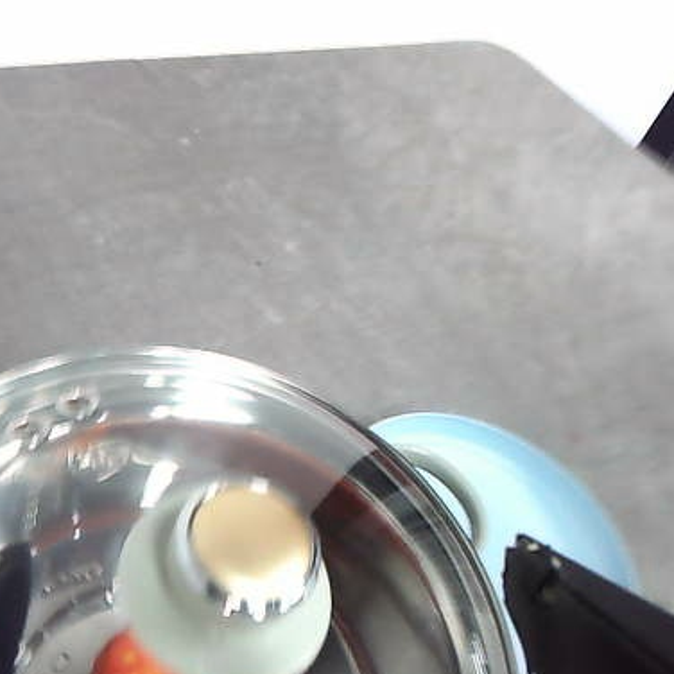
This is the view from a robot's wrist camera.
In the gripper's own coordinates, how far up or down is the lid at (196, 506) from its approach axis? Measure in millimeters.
down 46

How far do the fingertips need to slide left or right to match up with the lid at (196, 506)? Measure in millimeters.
left 23

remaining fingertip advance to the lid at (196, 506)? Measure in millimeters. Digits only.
107

